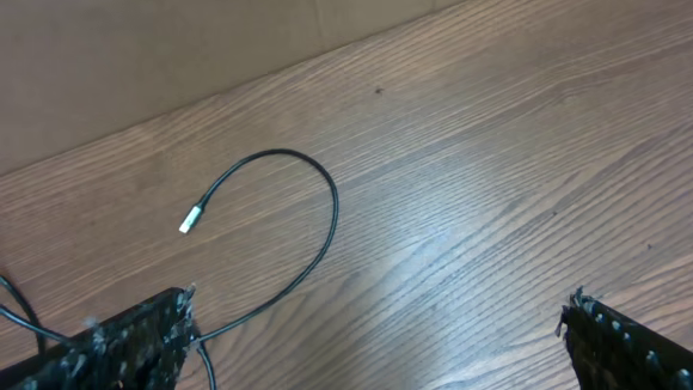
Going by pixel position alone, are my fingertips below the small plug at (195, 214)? Yes.
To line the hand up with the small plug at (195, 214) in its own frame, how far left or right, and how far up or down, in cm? The sideways and vertical offset from the gripper's axis to the small plug at (195, 214) is 19.9 cm left and 14.5 cm down.
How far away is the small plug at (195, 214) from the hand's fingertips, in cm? From the end effector fingertips to the small plug at (195, 214) it is 37.0 cm.
